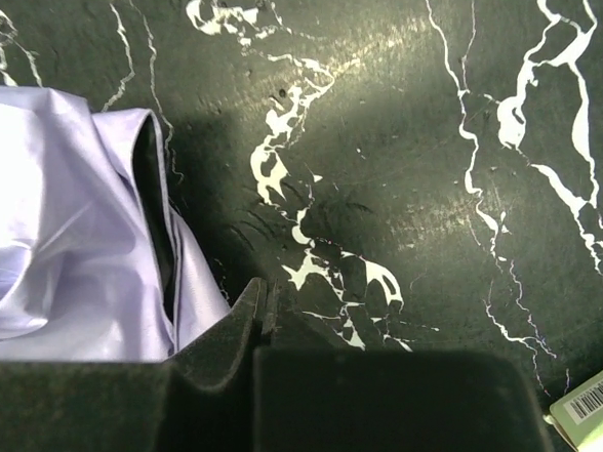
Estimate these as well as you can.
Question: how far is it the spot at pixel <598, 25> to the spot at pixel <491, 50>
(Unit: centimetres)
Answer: 4 centimetres.

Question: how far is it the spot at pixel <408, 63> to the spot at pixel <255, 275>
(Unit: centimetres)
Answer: 12 centimetres.

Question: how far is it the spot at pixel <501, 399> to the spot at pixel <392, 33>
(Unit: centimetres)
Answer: 18 centimetres.

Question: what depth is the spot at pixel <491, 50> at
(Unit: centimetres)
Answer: 18 centimetres.

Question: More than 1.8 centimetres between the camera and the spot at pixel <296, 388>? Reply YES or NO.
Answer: YES.

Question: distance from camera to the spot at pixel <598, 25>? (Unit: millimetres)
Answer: 176 millimetres.

